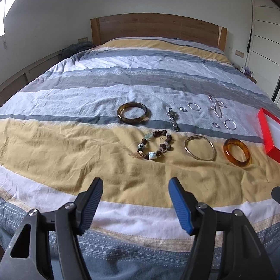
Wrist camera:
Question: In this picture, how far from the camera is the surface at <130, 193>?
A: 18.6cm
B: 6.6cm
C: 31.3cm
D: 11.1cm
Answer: A

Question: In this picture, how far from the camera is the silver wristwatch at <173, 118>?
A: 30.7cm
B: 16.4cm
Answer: A

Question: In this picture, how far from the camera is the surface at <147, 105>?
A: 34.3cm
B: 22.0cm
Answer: A

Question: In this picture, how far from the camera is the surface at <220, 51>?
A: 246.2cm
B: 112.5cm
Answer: B

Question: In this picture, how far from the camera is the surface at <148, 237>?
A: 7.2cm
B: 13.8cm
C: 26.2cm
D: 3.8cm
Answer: B

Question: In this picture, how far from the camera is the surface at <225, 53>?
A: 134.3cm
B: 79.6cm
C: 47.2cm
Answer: A

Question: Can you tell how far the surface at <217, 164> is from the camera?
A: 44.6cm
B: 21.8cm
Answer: B

